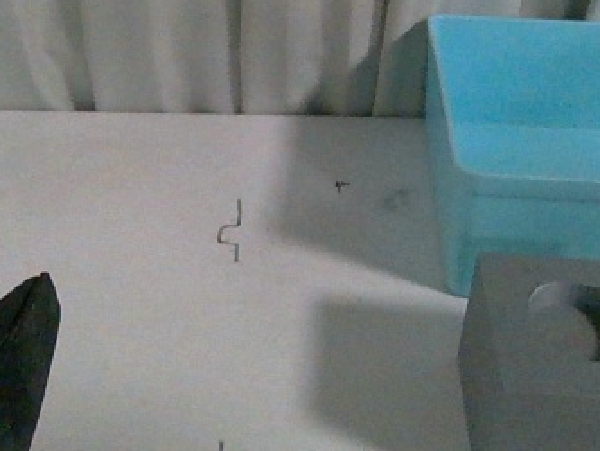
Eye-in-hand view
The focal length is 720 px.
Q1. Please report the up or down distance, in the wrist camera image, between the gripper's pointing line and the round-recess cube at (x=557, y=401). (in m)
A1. Measured in the wrist cam image, the round-recess cube at (x=557, y=401)'s vertical distance from the end effector's aim line is 0.181 m down.

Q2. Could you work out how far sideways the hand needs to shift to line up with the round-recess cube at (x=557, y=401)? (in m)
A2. With respect to the gripper tips, the lateral displacement of the round-recess cube at (x=557, y=401) is 0.114 m to the right.

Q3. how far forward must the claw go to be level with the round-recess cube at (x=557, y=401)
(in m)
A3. The fingertips would come level with the round-recess cube at (x=557, y=401) after a forward move of 0.128 m.

